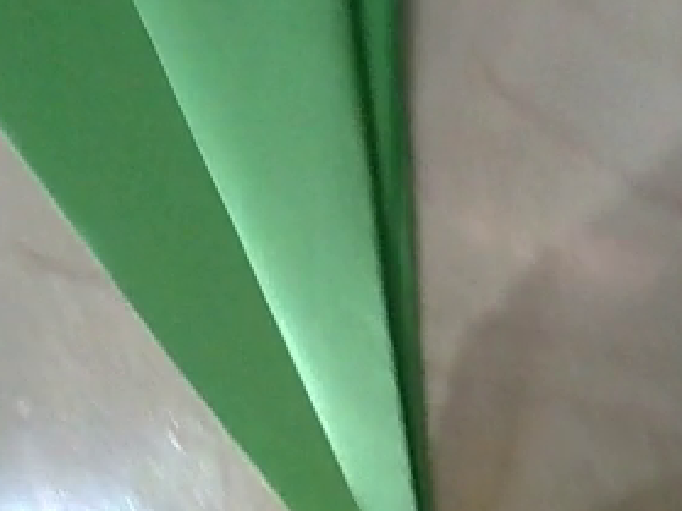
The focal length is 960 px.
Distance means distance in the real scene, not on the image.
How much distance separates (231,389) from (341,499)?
0.016 metres

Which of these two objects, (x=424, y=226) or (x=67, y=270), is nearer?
(x=424, y=226)

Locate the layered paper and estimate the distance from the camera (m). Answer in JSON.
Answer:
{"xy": [231, 84], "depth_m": 0.079}

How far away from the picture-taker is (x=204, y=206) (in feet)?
0.288

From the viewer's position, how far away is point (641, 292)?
0.205ft

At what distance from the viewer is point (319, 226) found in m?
0.078

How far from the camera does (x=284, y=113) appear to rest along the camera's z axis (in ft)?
0.251

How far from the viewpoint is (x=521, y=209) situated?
0.218 ft

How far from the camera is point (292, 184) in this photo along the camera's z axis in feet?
0.259

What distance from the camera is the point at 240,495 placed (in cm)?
10.2

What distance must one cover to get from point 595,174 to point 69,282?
6.7 centimetres

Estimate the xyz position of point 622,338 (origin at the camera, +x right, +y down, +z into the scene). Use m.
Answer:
(0.019, 0.006, 0.065)

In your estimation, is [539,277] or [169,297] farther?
[169,297]

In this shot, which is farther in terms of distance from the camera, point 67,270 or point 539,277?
point 67,270

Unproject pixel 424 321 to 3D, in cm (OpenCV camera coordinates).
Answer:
(0.7, 0.5, 7.6)

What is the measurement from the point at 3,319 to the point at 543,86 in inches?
3.32

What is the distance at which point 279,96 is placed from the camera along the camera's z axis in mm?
76
